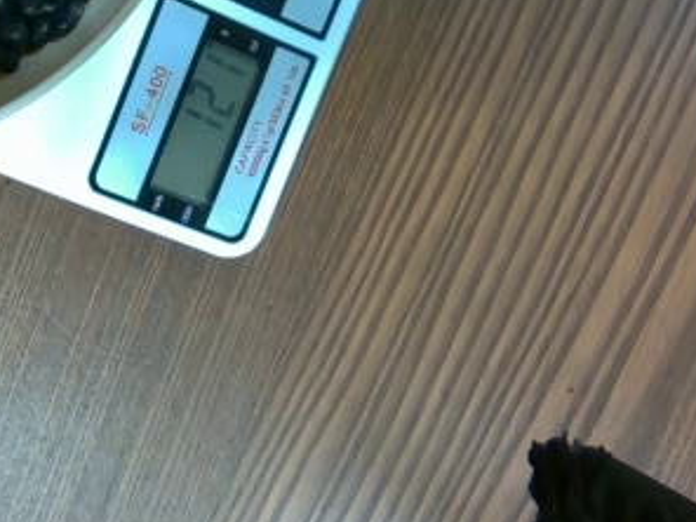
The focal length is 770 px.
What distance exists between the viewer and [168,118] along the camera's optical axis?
24.1 centimetres

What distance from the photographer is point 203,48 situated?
240 millimetres

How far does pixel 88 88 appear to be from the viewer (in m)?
0.230

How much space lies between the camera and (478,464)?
31.1cm

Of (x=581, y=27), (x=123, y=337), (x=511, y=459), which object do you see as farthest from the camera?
(x=511, y=459)

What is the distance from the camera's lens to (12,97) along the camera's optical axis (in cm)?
15.9

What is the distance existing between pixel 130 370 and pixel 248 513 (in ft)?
0.234

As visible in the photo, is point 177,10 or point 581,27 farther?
point 581,27

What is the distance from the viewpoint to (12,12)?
194 mm

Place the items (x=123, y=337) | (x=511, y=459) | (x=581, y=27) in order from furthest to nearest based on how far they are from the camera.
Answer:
1. (x=511, y=459)
2. (x=581, y=27)
3. (x=123, y=337)

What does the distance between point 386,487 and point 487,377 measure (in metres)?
0.057

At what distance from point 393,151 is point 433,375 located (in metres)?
0.085

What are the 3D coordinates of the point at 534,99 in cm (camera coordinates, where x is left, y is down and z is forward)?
(-6.6, -5.9, 29.0)

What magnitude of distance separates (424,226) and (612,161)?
2.91 inches

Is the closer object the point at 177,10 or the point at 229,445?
the point at 177,10

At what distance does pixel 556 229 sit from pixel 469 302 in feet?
0.137

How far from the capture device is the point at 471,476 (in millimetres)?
311

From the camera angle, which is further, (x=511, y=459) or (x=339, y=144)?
(x=511, y=459)

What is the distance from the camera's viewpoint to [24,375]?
0.261 m

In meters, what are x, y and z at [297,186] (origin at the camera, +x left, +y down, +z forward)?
(0.019, -0.027, 0.275)

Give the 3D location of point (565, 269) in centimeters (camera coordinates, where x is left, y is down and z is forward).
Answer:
(-7.9, 0.2, 30.5)

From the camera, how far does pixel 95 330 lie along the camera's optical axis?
265mm

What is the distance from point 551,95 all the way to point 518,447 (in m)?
0.133
